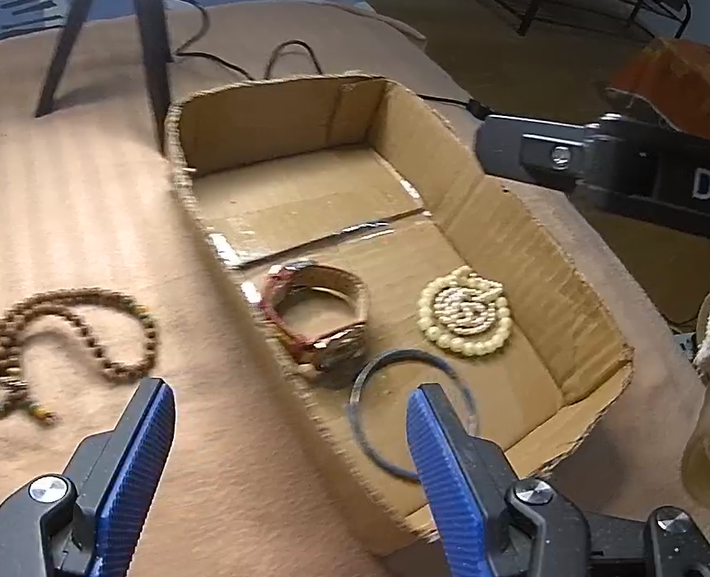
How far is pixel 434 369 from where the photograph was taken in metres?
0.276

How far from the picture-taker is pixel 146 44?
11.23 inches

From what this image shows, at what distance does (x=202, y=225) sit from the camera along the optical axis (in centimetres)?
21.9

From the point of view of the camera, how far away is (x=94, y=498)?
0.239 ft

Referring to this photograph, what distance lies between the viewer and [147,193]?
11.89 inches

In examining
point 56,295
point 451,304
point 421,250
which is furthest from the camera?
point 421,250

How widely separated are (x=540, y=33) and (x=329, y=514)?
195.2cm

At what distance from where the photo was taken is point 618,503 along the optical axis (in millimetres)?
264

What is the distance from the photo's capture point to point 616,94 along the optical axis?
1.429 metres

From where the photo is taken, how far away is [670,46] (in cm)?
122.4

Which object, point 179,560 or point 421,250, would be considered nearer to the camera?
point 179,560

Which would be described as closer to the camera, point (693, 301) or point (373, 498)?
point (373, 498)

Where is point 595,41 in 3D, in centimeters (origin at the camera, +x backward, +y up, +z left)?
(-185.6, 104.6, -109.1)

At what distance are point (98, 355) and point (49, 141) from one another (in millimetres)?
187

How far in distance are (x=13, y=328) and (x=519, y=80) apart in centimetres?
145.9

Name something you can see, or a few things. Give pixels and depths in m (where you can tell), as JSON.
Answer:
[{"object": "open cardboard box", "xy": [523, 238], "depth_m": 0.298}, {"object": "cream pearl bracelet coil", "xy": [464, 312]}, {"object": "thin metal bangle", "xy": [371, 435]}, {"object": "brown-strapped watch", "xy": [317, 320]}]

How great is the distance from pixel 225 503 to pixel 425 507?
9.5cm

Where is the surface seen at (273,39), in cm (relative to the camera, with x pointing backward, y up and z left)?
(-45.5, 24.6, 7.6)
